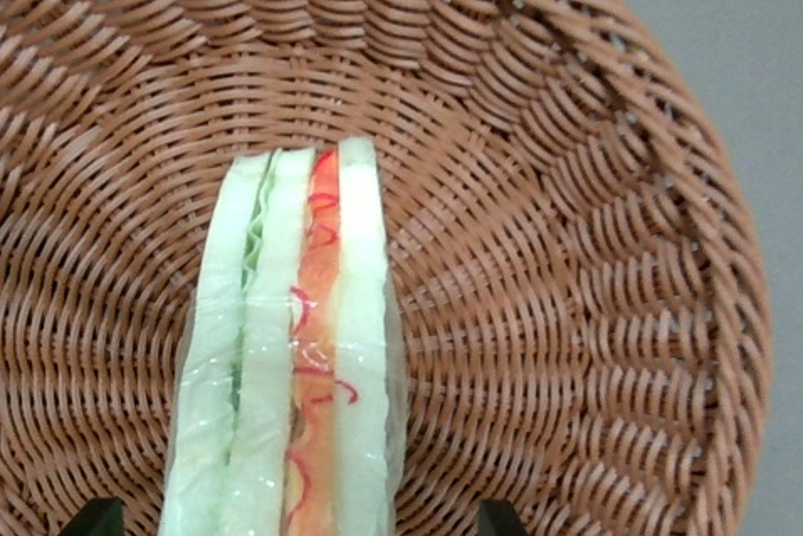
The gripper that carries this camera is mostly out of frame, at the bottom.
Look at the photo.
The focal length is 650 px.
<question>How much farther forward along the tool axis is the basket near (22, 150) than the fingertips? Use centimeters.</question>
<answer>~7.2 centimeters</answer>
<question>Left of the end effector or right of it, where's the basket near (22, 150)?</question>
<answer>Left</answer>
